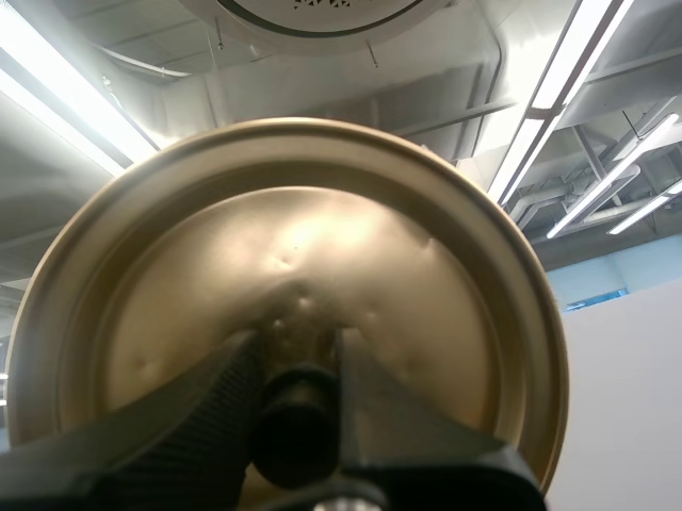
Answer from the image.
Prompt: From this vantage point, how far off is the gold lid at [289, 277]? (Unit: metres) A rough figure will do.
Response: About 0.13 m from the camera.

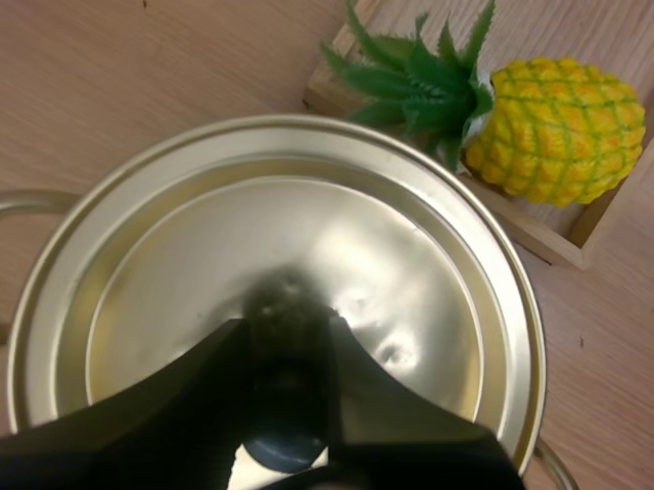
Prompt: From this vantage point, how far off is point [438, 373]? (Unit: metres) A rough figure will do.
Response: About 0.13 m from the camera.

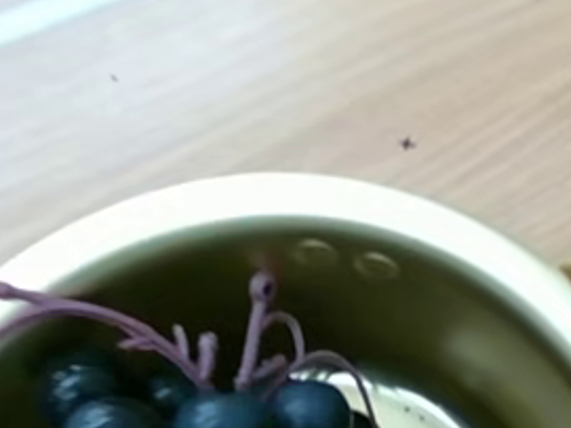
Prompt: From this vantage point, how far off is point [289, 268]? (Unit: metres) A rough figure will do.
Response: About 0.19 m from the camera.

